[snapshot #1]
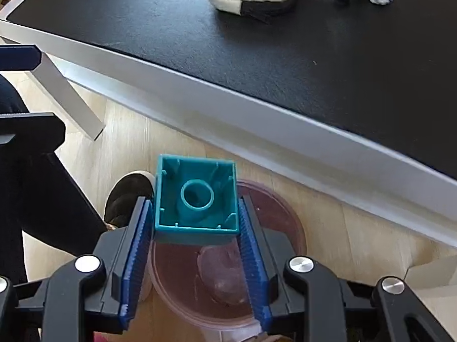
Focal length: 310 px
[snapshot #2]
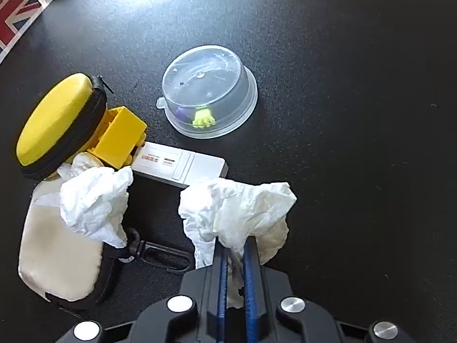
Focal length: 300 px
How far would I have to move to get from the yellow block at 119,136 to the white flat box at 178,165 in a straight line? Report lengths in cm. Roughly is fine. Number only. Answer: 4
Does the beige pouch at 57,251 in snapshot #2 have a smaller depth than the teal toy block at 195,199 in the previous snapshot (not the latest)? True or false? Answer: False
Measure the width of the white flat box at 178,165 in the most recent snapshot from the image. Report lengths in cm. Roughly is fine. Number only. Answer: 2
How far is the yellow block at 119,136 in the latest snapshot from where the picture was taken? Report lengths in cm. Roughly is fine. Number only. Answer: 16
